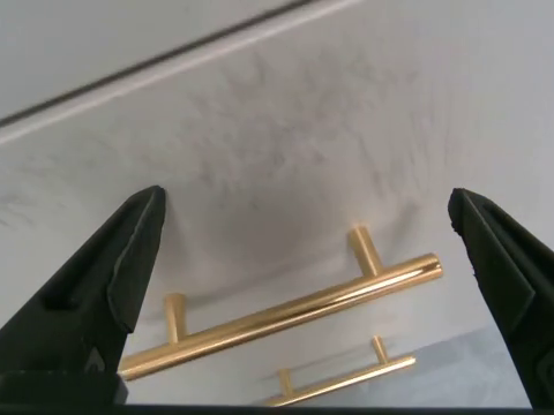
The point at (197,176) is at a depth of 16 centimeters.
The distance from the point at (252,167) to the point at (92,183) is 7 centimeters.
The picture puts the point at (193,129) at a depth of 15 centimeters.
